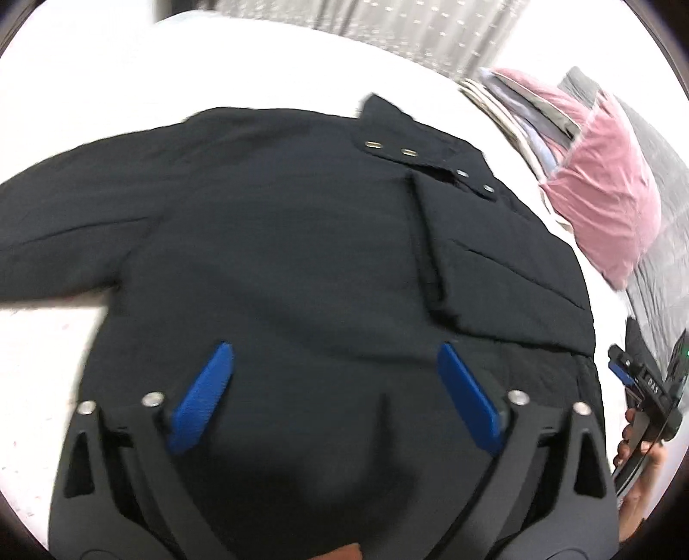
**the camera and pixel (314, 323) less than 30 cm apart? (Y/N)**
Y.

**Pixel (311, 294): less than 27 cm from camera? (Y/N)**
Y.

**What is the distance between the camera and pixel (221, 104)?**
About 27.4 cm.

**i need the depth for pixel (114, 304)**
Maybe 12.0 cm.

